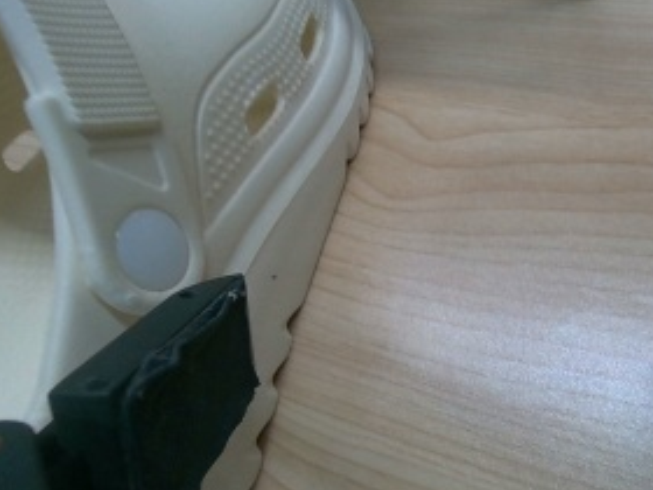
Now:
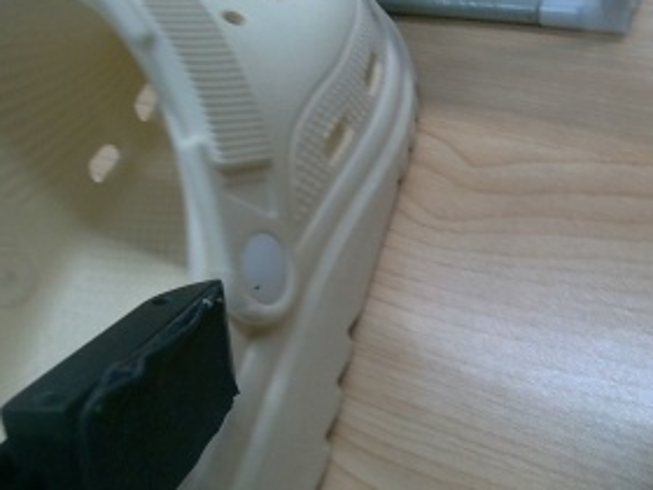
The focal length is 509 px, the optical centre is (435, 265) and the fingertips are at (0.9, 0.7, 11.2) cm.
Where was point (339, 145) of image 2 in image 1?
[268, 117]
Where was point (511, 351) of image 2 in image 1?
[465, 341]
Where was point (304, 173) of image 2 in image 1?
[217, 145]
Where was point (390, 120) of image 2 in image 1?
[334, 91]
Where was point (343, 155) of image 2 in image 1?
[273, 127]
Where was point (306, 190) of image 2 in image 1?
[221, 164]
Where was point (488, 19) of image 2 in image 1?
out of view
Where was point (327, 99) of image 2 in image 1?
[248, 63]
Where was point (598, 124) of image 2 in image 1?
[566, 87]
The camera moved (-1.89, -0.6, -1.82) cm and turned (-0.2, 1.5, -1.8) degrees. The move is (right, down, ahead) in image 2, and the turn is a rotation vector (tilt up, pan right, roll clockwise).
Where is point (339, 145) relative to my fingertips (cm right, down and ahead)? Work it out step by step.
In image 1: (268, 117)
Lens distortion: small
Without the rotation = (268, 117) rotated by (0.2, -1.5, 1.8) degrees = (258, 108)
Parallax in x = 258 − 339 = -81 px
Pixels from centre = 258 − 435 = -177 px
Depth = (focal length × move right − pixels from centre × move ahead) ÷ parallax = (509 × (-1.89) − (-177) × (-1.82)) ÷ (-81) = (-962.01 − 322.14) ÷ (-81) = -1284.15 ÷ (-81) = 15.9 cm
Right of the camera = (x − centre x) × depth ÷ focal length = (339 − 435) × 15.9 ÷ 509 = -3.0 cm
Down from the camera = (y − centre y) × depth ÷ focal length = (145 − 265) × 15.9 ÷ 509 = -3.7 cm
Offset = (right, down, depth) − fingertips = (-3.0, -3.7, 15.9) − (0.9, 0.7, 11.2) = (-3.9, -4.4, 4.7) cm
Between the fingers? no
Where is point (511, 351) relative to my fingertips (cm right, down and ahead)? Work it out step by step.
In image 1: (465, 341)
Lens distortion: small
Without the rotation = (465, 341) rotated by (0.2, -1.5, 1.8) degrees = (449, 340)
Parallax in x = 449 − 511 = -62 px
Pixels from centre = 449 − 435 = 14 px
Depth = (focal length × move right − pixels from centre × move ahead) ÷ parallax = (509 × (-1.89) − 14 × (-1.82)) ÷ (-62) = (-962.01 − (-25.48)) ÷ (-62) = -936.53 ÷ (-62) = 15.1 cm
Right of the camera = (x − centre x) × depth ÷ focal length = (511 − 435) × 15.1 ÷ 509 = 2.3 cm
Down from the camera = (y − centre y) × depth ÷ focal length = (351 − 265) × 15.1 ÷ 509 = 2.6 cm
Offset = (right, down, depth) − fingertips = (2.3, 2.6, 15.1) − (0.9, 0.7, 11.2) = (1.4, 1.9, 3.9) cm
Between the fingers? no
